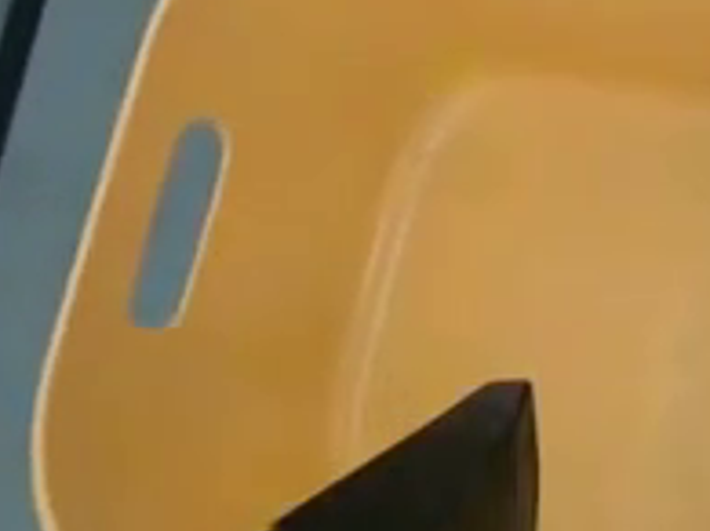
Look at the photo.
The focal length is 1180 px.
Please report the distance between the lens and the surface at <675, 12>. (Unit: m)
Approximately 0.227 metres

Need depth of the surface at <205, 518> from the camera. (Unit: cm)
Approximately 27.6 centimetres

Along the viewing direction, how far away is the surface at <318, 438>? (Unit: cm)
Approximately 30.7 centimetres

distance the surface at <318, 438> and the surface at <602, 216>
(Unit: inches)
Approximately 3.6 inches

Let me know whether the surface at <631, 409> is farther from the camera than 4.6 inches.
Yes

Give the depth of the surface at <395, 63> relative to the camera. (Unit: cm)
Approximately 29.1 centimetres

